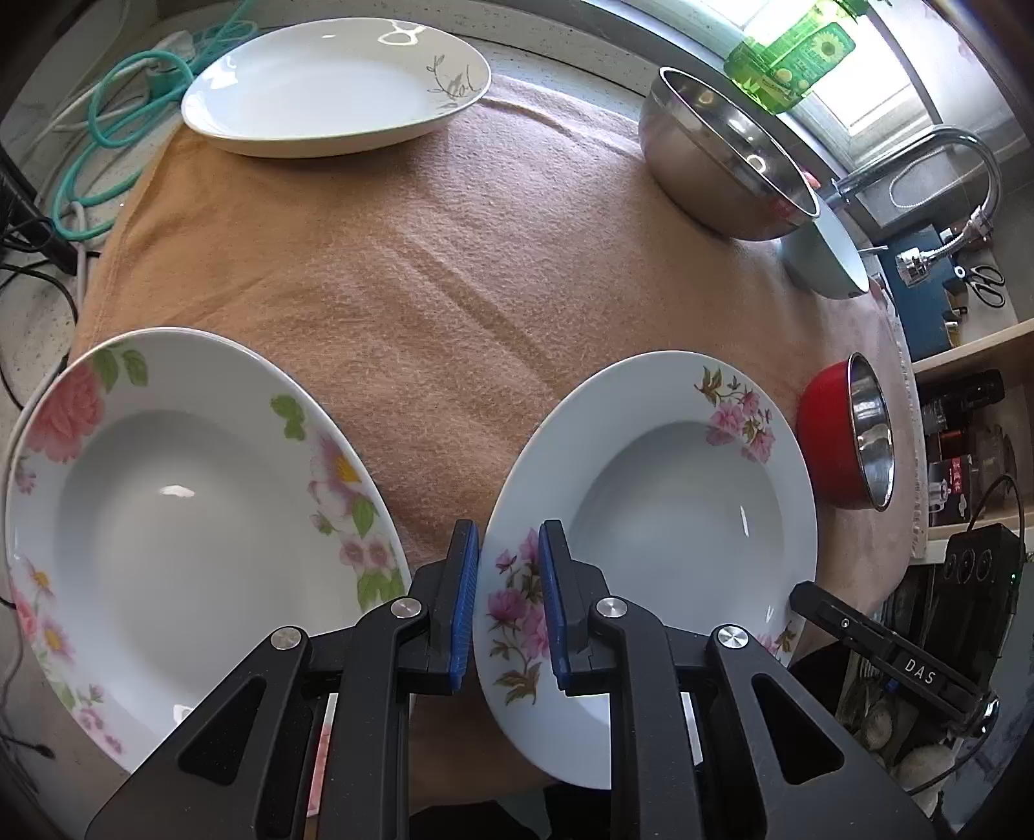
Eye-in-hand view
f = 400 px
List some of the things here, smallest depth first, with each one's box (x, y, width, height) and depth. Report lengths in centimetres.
1. stainless steel bowl: [638, 68, 181, 172], 16.1 cm
2. white floral plate: [473, 351, 344, 437], 16.6 cm

